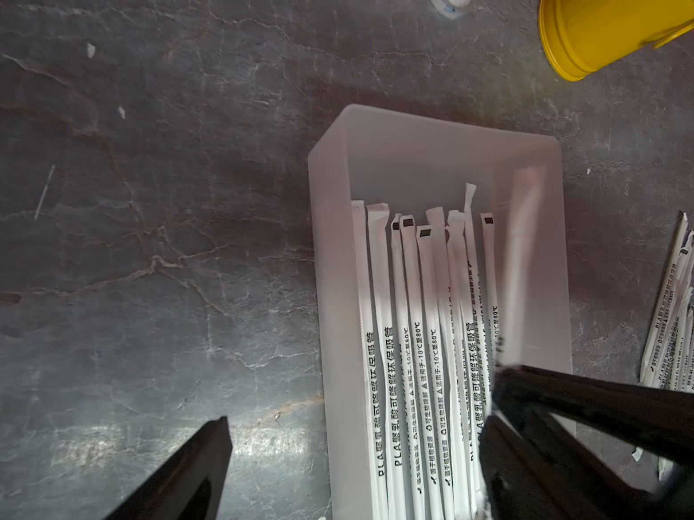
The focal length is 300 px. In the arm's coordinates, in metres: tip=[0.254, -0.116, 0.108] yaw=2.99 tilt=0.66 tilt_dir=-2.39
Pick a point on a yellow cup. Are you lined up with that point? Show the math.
Yellow cup: pixel (590, 32)
Spot straight below the gripper: (281, 355)
Offset right in the picture ≈ 0.268 m
Offset up in the picture ≈ 0.253 m
Picture right, in the arm's axes = (cos(yaw), sin(yaw)) = (cos(2.99), sin(2.99)) = (-0.989, 0.151)
Picture up, in the arm's axes = (-sin(yaw), cos(yaw)) = (-0.151, -0.989)
Move = offset right × picture right + offset up × picture up = 0.268 × (-0.989, 0.151) + 0.253 × (-0.151, -0.989) = (-0.303, -0.210) m
New position = tip + move = (0.254, -0.116) + (-0.303, -0.210) = (-0.049, -0.326) m
Distance to move = √((-0.303)² + (-0.210)²) = 0.369 m
Lined up (within 0.02 m)? 0.369 ≥ 0.02, so no
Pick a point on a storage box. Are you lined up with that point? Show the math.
Storage box: pixel (398, 159)
Spot straight below the gripper: (281, 355)
Offset right in the picture ≈ 0.080 m
Offset up in the picture ≈ 0.125 m
Picture right, in the arm's axes = (cos(yaw), sin(yaw)) = (cos(2.99), sin(2.99)) = (-0.989, 0.151)
Picture up, in the arm's axes = (-sin(yaw), cos(yaw)) = (-0.151, -0.989)
Move = offset right × picture right + offset up × picture up = 0.080 × (-0.989, 0.151) + 0.125 × (-0.151, -0.989) = (-0.098, -0.112) m
New position = tip + move = (0.254, -0.116) + (-0.098, -0.112) = (0.156, -0.228) m
Distance to move = √((-0.098)² + (-0.112)²) = 0.149 m
Lined up (within 0.02 m)? 0.149 ≥ 0.02, so no
